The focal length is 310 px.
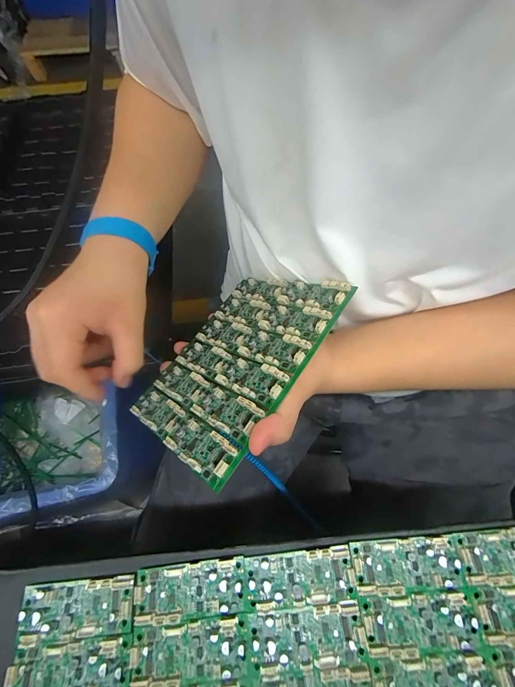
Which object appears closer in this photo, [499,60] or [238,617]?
[499,60]

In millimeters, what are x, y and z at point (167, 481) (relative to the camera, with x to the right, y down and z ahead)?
(-119, 183, 405)

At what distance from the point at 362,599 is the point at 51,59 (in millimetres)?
2470

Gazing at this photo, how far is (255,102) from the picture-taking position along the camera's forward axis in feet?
0.646

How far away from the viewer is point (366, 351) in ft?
0.856

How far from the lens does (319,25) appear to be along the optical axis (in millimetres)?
156

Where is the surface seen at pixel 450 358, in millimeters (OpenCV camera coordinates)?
(153, 12, 242)

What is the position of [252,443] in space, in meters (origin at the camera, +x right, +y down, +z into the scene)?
(-0.003, 0.065, 0.199)

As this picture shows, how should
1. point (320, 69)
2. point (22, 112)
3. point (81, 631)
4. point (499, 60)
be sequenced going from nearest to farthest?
point (499, 60) → point (320, 69) → point (81, 631) → point (22, 112)

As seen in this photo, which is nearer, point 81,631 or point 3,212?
point 81,631

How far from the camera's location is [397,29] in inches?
5.85

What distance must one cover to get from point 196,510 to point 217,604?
0.599 feet

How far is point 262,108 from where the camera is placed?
19.7 centimetres

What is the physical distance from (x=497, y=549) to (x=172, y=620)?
218mm

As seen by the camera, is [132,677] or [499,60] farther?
[132,677]

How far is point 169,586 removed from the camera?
20.2 centimetres

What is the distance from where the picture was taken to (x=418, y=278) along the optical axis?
0.249 meters

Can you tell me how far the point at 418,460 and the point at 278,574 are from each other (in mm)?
246

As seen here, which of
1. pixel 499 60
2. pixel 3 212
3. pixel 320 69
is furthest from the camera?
pixel 3 212

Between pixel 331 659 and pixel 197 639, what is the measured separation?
8.2cm

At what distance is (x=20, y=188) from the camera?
517 millimetres

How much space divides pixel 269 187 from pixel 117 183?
0.533 feet

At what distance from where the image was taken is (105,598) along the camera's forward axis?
0.200 metres
